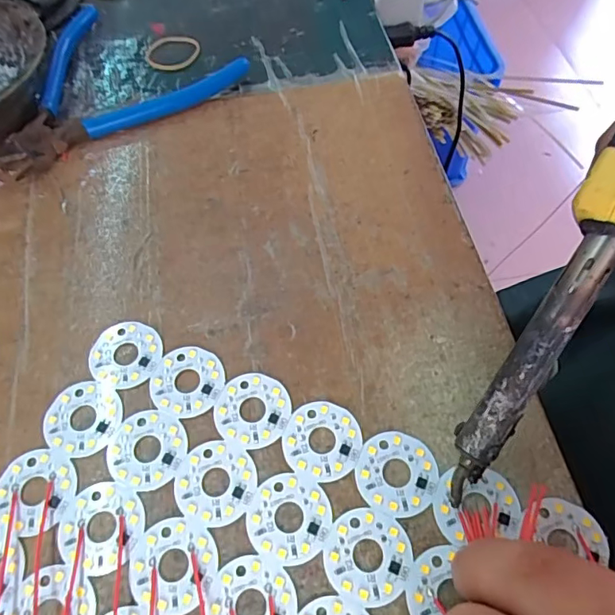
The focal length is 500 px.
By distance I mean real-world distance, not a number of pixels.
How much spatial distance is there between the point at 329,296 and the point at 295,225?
44 millimetres

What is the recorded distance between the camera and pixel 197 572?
0.572 ft

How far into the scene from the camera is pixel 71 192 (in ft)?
0.866

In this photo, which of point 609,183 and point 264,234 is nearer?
point 609,183

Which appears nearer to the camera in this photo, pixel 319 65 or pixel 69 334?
pixel 69 334

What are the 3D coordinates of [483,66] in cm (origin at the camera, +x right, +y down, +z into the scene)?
(40.5, -55.5, 114.7)

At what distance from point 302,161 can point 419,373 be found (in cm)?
13.2

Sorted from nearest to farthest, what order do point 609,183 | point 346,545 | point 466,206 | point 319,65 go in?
point 609,183, point 346,545, point 319,65, point 466,206

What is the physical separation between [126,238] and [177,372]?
0.260ft

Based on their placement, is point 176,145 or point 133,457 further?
point 176,145

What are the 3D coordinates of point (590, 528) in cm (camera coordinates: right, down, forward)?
(10.1, 7.9, 17.7)

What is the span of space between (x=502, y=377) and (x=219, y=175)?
0.590 feet

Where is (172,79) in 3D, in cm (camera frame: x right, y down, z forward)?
(-8.5, -14.3, 31.3)

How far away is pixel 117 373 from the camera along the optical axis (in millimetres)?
211

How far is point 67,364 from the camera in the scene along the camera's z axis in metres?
0.215

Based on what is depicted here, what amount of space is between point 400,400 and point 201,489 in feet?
0.280

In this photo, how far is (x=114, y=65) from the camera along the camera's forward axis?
31.7cm

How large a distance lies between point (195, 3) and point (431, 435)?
13.02 inches

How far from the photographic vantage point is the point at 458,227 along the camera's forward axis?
0.810 feet

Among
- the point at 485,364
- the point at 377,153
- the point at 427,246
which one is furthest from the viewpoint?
the point at 377,153

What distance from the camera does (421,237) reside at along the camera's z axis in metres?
0.245

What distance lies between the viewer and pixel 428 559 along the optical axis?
0.175 m

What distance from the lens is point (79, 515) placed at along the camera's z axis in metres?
0.185
